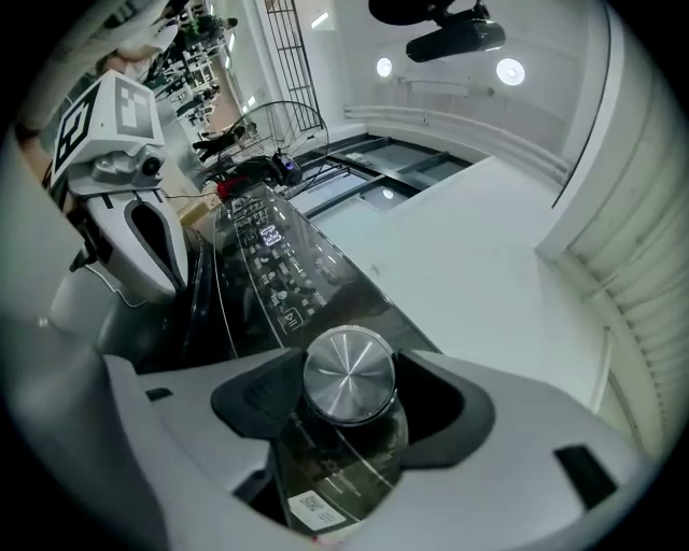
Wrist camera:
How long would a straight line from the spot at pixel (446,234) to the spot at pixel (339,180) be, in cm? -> 204.9
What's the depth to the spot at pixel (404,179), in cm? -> 208.5
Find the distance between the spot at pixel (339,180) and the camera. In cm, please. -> 248.9
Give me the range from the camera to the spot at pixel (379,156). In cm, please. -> 310.4
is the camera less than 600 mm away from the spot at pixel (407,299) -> No.
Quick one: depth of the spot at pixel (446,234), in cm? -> 115.1
